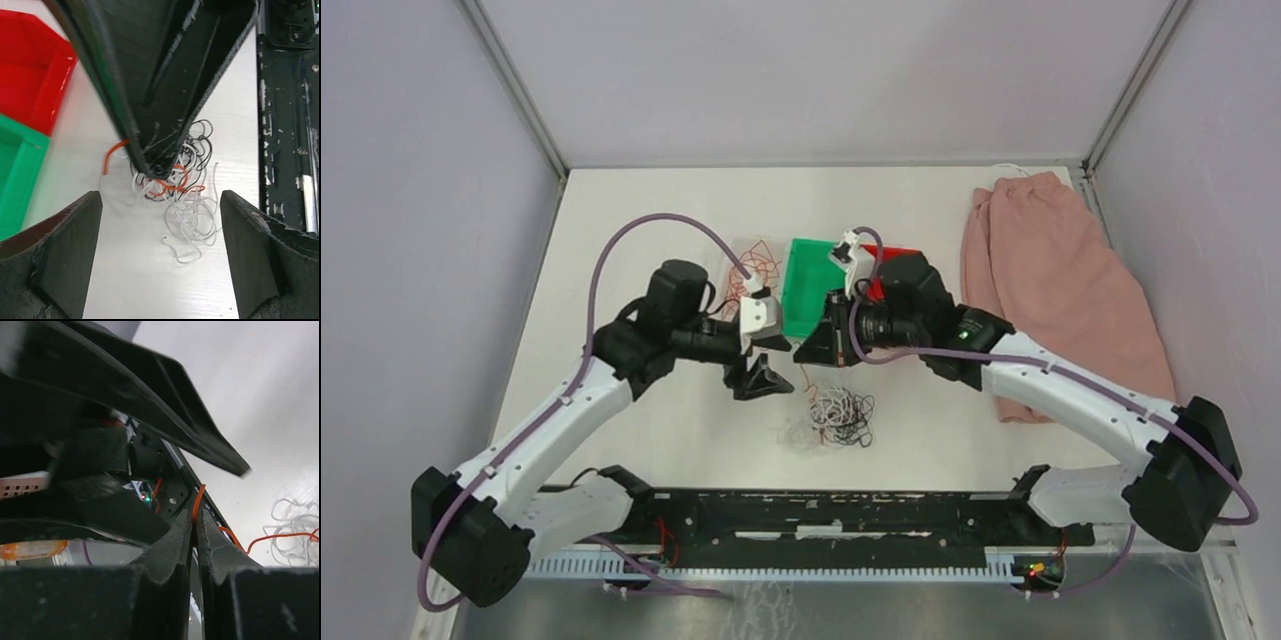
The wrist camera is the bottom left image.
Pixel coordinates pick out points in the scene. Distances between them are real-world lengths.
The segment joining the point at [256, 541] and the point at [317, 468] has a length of 12 centimeters.
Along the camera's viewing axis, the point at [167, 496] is 49 centimeters out.
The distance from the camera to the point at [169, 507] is 49 centimeters.
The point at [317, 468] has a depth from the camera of 30 centimeters.
